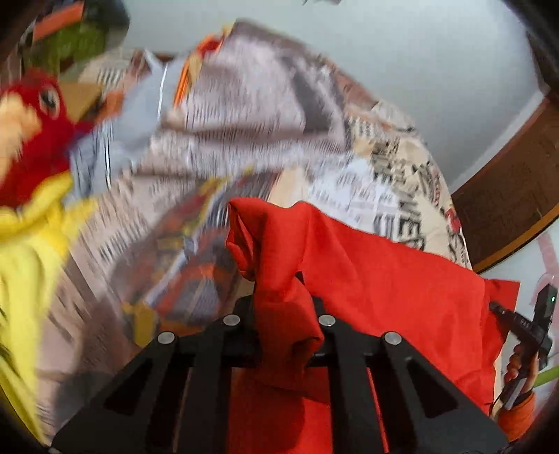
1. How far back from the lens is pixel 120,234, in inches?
I'd say 6.4 in.
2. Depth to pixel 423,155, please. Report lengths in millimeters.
About 395 mm from the camera.
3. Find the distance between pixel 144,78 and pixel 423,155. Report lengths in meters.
Around 0.565 m.
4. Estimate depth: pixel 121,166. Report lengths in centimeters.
Around 18.5 cm.
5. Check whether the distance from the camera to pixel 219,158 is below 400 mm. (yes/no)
yes
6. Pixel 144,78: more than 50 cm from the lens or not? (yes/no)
no
